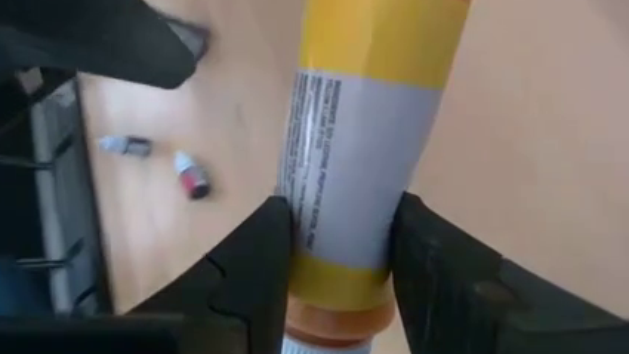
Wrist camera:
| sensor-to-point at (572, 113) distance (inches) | 10 |
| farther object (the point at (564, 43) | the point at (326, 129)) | point at (564, 43) |
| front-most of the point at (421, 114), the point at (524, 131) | point at (421, 114) |
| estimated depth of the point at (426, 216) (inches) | 4 |
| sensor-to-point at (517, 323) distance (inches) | 2 |
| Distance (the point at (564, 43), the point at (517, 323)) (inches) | 9 |
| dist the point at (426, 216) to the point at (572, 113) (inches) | 7 |
